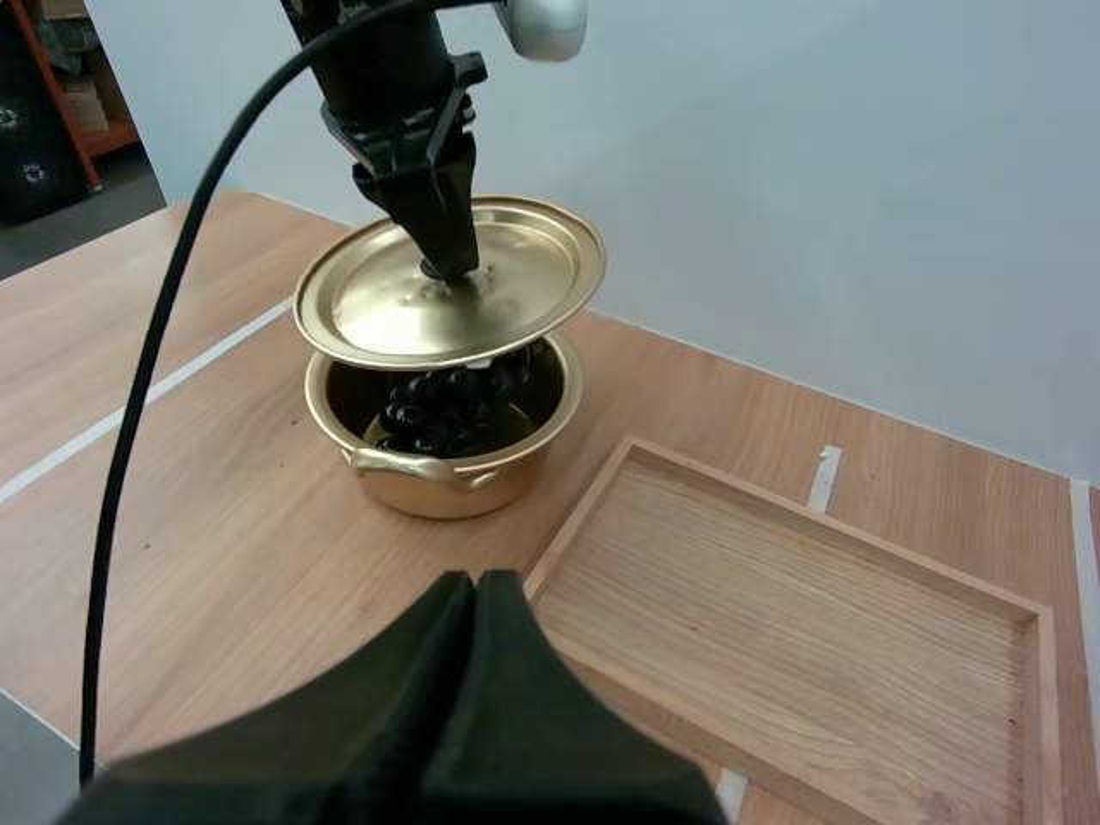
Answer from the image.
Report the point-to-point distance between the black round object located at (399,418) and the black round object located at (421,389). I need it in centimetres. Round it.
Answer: The black round object located at (399,418) and the black round object located at (421,389) are 2cm apart.
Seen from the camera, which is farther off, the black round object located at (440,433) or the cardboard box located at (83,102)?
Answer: Between the black round object located at (440,433) and the cardboard box located at (83,102), the object deeper in the scene is the cardboard box.
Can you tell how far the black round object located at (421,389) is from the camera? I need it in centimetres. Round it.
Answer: The distance from the camera to the black round object located at (421,389) is 40cm.
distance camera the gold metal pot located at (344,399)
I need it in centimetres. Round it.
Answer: The gold metal pot located at (344,399) sits 42cm from the camera.
